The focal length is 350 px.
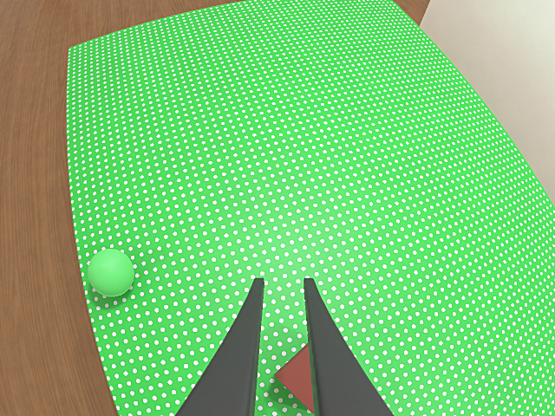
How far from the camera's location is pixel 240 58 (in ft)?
1.346

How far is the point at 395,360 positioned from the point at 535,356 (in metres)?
0.162

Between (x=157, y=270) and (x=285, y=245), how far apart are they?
0.115 meters

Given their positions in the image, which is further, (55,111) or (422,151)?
(55,111)

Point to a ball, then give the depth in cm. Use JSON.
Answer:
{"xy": [111, 272], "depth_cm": 25.0}

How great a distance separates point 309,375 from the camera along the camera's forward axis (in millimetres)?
222

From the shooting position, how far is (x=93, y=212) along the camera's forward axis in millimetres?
310

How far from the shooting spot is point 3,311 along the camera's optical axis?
927 mm

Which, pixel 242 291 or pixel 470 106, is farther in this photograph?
pixel 470 106

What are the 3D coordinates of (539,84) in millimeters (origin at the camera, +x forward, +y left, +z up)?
(438, -424, 203)

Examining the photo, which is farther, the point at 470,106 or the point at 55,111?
the point at 55,111

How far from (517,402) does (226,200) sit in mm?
346

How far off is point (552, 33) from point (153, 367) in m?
0.664

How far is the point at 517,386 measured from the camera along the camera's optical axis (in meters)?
0.255

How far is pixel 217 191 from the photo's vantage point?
328 mm

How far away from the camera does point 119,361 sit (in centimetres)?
25.4

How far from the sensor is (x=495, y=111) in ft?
1.817

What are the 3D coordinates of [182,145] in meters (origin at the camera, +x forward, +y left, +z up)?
(0.349, 0.097, 0.064)
